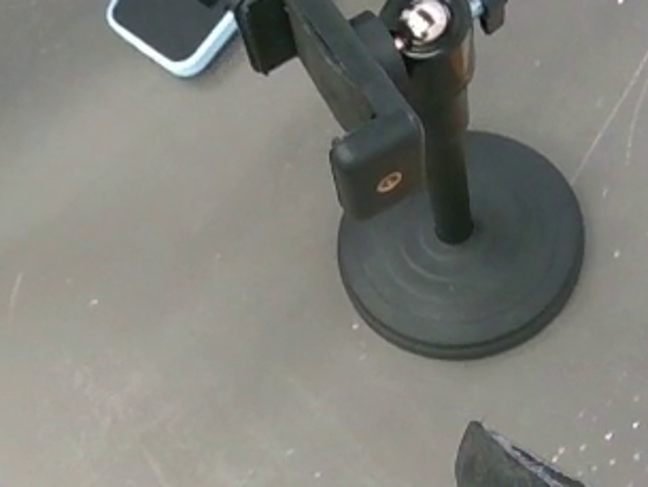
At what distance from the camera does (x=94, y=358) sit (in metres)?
0.425

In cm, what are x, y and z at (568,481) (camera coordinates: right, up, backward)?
(3.4, -3.3, -11.8)

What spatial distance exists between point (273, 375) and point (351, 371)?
0.038m

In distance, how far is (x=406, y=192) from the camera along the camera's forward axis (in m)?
0.250

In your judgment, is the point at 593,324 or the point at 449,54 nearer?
the point at 449,54

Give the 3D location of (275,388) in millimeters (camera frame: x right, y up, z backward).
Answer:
(-24, -70, -400)

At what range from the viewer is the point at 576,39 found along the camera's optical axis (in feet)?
1.445

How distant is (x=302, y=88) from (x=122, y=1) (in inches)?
5.07

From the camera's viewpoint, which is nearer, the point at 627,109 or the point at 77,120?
the point at 627,109

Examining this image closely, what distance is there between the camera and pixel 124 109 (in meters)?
0.482

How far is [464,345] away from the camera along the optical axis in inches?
14.90

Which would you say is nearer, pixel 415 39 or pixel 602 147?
pixel 415 39

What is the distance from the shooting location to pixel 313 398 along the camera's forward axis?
1.293ft

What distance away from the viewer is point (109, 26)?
508 millimetres

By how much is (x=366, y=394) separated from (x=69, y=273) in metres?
0.179

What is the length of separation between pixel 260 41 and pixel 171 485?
0.743 ft

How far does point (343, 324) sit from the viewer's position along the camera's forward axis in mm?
406

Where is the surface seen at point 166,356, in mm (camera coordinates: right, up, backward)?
(-81, -58, -418)

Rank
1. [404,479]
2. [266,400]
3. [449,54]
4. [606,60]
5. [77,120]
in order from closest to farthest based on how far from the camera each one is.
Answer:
[449,54] < [404,479] < [266,400] < [606,60] < [77,120]

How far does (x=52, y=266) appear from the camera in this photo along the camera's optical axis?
1.482 ft

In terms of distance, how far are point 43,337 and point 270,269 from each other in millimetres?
130

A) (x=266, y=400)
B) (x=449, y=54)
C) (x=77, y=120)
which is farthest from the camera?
(x=77, y=120)

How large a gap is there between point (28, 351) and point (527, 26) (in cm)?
31.1
